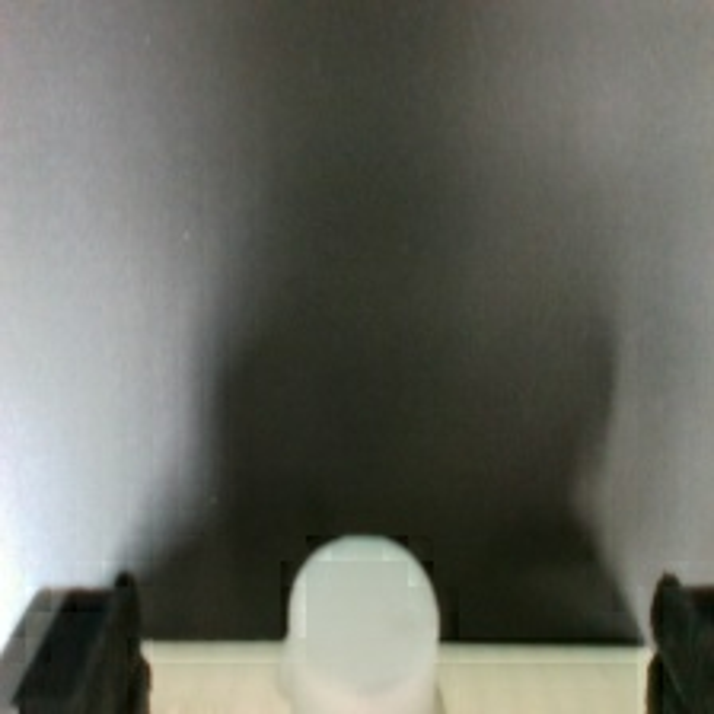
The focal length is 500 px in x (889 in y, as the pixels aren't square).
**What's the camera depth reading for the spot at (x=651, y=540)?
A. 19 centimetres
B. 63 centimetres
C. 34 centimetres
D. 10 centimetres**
D

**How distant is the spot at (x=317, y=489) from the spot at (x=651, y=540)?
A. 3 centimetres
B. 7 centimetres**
B

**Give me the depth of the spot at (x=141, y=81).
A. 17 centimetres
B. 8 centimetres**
B

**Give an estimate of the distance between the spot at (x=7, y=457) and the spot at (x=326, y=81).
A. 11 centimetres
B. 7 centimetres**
B

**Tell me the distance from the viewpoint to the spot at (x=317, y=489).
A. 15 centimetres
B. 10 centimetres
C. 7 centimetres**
B

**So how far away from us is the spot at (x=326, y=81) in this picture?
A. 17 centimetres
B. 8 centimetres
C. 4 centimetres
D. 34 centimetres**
B

